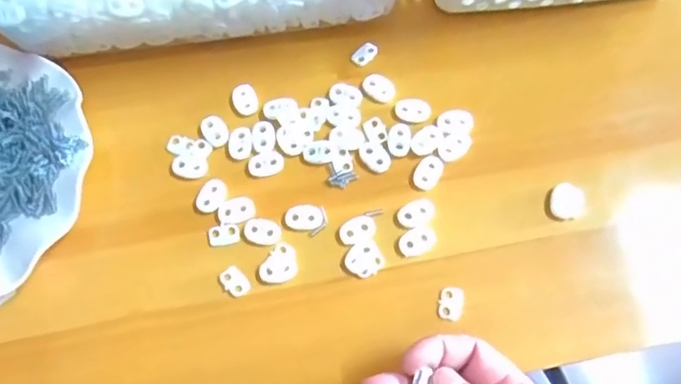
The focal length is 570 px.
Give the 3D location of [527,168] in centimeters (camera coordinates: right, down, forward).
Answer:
(12.1, -1.5, 37.1)

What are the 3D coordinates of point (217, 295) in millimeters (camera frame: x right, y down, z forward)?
(-75, 63, 348)

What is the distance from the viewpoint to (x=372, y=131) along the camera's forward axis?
1.254 ft

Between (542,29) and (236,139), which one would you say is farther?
(542,29)

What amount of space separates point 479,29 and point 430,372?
25.7cm

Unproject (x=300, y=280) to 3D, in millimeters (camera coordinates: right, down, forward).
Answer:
(-25, 54, 350)

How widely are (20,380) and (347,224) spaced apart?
0.211 meters

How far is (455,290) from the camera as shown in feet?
1.131

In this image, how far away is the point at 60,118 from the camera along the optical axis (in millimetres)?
368

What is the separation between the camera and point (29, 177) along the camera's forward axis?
361mm

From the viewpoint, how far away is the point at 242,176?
0.373 meters

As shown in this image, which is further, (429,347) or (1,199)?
(1,199)

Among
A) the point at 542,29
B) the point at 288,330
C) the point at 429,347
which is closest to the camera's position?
the point at 429,347

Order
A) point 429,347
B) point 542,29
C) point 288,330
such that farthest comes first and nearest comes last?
1. point 542,29
2. point 288,330
3. point 429,347

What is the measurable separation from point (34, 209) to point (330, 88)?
204 millimetres

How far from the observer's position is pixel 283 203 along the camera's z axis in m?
0.366

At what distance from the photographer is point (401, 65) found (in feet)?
1.377

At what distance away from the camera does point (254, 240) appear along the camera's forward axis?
35.8 cm

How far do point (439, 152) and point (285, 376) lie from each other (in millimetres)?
170

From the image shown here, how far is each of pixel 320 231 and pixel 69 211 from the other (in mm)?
154

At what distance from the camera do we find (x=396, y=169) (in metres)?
0.372

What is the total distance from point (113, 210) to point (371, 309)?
18.3 cm

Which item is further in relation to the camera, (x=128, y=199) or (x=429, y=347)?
(x=128, y=199)
